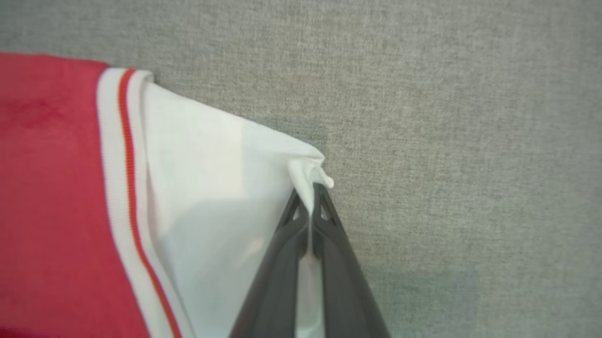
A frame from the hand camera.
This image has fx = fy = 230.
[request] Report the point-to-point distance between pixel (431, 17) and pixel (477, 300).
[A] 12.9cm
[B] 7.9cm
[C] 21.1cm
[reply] A
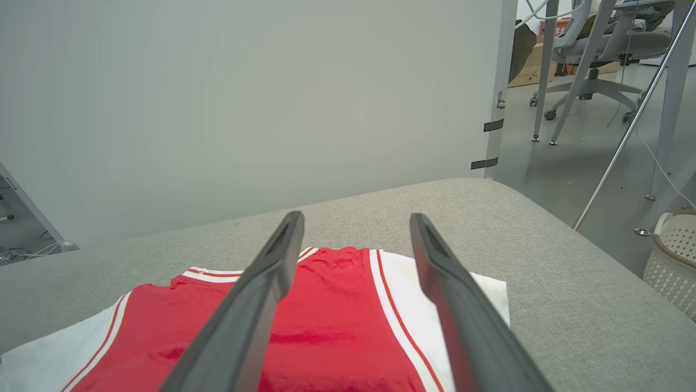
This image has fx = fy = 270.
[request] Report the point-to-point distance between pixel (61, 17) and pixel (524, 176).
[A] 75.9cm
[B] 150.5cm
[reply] B
